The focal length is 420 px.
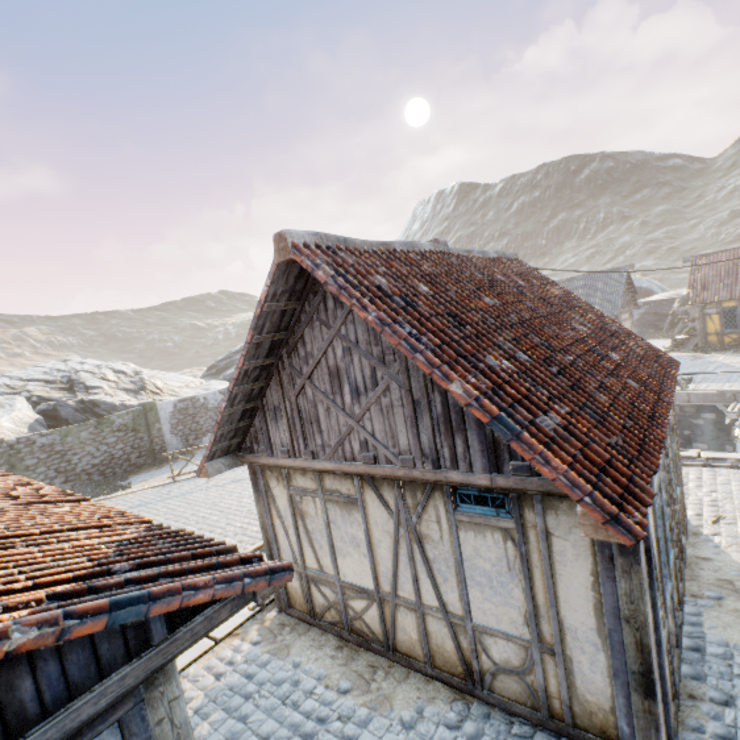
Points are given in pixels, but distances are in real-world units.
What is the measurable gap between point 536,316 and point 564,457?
151 inches

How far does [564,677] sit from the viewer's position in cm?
460

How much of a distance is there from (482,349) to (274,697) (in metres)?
5.58

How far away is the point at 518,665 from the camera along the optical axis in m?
4.95

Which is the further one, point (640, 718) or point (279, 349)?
point (279, 349)

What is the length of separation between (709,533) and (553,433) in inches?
264

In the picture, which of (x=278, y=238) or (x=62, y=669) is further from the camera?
(x=278, y=238)

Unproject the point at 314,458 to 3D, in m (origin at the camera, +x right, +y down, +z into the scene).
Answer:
(-0.81, 1.28, 6.01)

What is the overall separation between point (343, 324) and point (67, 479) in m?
19.3

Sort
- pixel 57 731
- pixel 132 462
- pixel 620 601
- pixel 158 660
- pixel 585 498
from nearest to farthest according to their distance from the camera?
pixel 57 731 → pixel 158 660 → pixel 585 498 → pixel 620 601 → pixel 132 462

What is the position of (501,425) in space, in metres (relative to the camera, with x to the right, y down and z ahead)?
(1.09, 0.47, 3.58)

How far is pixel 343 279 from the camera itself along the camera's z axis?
14.9 feet

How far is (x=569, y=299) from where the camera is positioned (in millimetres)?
9335

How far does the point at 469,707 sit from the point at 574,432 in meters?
3.89

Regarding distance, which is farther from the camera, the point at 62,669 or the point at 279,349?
the point at 279,349

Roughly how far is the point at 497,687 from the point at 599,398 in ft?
12.3

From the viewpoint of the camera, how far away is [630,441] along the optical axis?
4.44m

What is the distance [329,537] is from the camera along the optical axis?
21.3ft

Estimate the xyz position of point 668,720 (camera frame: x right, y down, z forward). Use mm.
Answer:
(2969, 3506, 4291)

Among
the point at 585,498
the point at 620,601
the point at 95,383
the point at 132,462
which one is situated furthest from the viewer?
the point at 95,383

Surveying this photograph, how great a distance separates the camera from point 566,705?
4.64 m

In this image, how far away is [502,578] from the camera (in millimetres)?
4877

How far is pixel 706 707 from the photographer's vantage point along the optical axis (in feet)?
15.9
